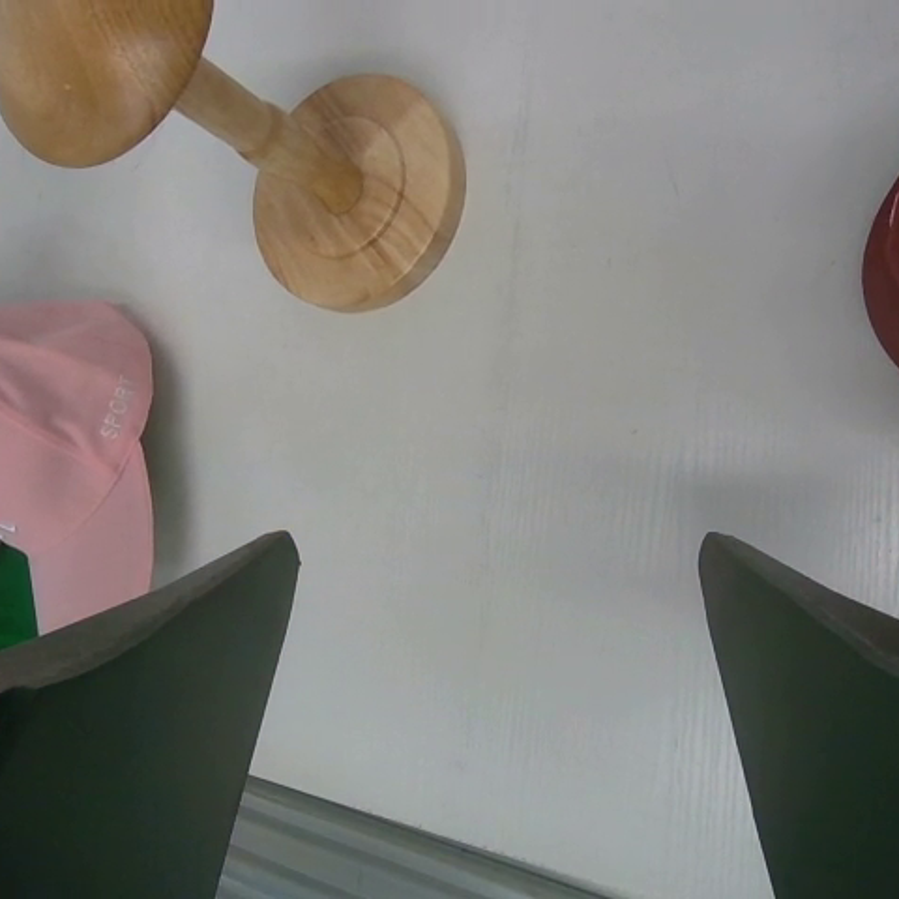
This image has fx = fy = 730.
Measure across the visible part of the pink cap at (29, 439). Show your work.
Physical span ~ 19.1 cm
Edge pixels: (28, 304), (31, 570)
Span in the image = sqrt((31 - 28)**2 + (570 - 304)**2) = 266 px
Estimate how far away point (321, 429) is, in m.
0.500
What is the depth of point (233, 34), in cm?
54.8
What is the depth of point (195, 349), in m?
0.548
